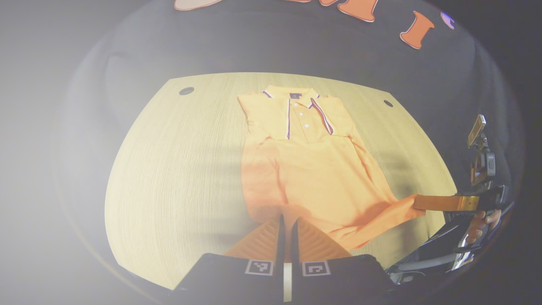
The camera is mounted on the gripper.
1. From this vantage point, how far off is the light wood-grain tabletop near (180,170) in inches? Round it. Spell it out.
eleven inches
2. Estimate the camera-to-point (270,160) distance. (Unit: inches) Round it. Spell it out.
twelve inches
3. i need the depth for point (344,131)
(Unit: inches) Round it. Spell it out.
fifteen inches
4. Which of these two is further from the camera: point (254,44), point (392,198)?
point (254,44)
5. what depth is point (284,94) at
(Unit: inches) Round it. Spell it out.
eighteen inches
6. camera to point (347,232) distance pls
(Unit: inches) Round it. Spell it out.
seven inches
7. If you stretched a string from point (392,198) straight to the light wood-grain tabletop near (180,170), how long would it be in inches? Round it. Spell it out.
eighteen inches
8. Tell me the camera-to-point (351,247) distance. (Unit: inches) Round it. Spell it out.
seven inches
